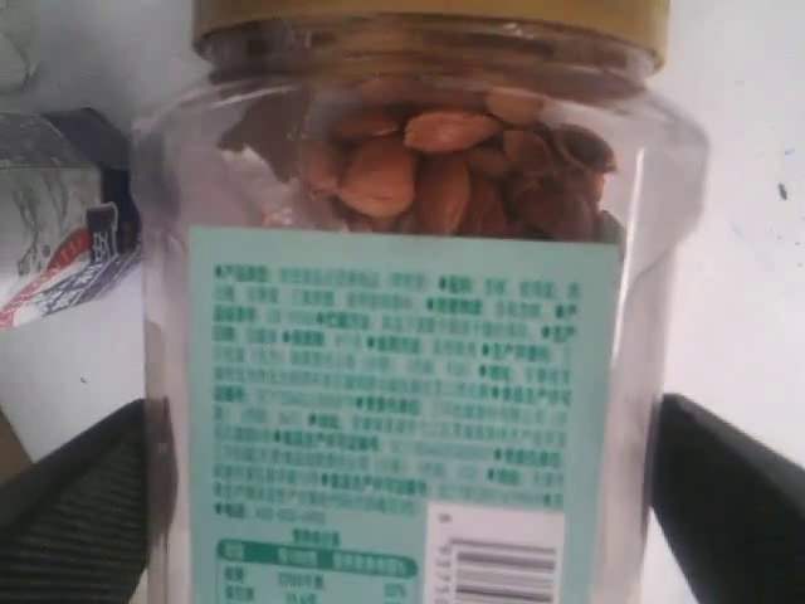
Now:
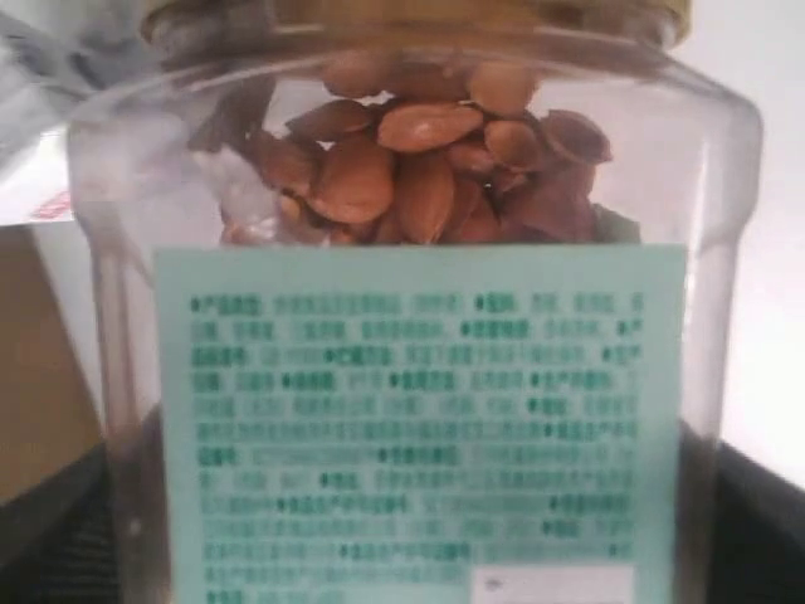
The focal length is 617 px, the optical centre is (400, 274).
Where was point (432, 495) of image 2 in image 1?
moved
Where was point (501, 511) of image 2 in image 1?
moved
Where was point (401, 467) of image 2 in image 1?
moved
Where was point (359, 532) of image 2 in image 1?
moved
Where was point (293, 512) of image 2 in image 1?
moved
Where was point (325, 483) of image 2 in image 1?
moved
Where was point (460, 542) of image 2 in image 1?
moved
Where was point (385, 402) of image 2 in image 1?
moved
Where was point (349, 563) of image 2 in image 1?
moved
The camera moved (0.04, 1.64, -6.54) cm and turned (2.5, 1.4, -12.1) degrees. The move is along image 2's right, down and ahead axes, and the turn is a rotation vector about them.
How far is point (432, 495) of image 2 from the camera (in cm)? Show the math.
Same point in image 1: it moved, so can't triangulate
Depth by eye ≈ 6.1 cm
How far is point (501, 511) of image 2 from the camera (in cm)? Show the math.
Same point in image 1: it moved, so can't triangulate
Depth by eye ≈ 6.1 cm
